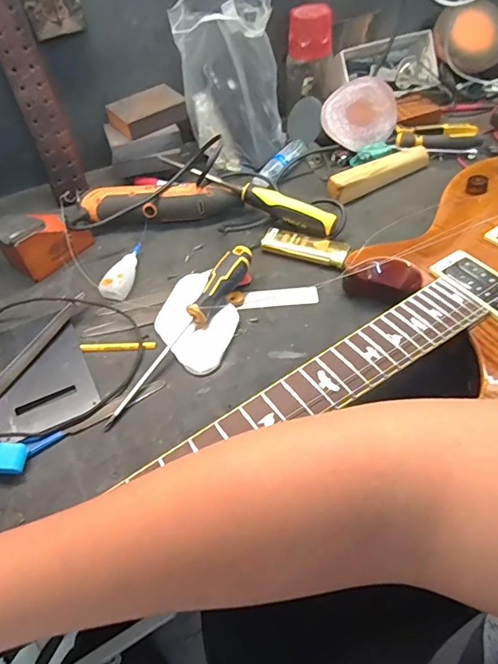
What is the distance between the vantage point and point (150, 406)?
1.488ft

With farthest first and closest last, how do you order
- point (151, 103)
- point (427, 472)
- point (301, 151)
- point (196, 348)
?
point (301, 151) → point (151, 103) → point (196, 348) → point (427, 472)

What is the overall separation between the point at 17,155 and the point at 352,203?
52.7cm

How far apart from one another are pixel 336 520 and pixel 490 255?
368 millimetres

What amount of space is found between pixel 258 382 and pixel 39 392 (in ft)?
0.747

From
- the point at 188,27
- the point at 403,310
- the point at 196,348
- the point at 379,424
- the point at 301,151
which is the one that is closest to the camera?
the point at 379,424

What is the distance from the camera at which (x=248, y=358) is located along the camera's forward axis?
1.582 ft

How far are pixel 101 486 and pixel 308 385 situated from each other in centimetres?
20.5

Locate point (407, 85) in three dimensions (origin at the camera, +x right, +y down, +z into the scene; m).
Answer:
(0.271, -0.422, 0.771)

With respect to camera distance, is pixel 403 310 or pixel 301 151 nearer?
pixel 403 310

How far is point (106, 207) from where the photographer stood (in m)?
0.613

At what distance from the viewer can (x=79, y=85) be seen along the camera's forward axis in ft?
2.117

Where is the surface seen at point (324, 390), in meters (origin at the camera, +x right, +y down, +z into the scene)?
(0.064, 0.049, 0.380)

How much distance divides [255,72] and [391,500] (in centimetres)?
61.2

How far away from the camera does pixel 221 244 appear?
597mm

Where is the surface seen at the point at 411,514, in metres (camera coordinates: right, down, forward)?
(0.082, 0.092, 0.226)

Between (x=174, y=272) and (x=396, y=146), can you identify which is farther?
(x=396, y=146)

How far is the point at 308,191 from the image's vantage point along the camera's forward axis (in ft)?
2.226

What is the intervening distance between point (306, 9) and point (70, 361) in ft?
1.982

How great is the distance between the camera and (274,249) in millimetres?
577

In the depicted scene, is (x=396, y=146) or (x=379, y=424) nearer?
(x=379, y=424)

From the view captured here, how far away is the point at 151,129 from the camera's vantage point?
2.139 feet

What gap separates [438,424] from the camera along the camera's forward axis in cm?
24.0
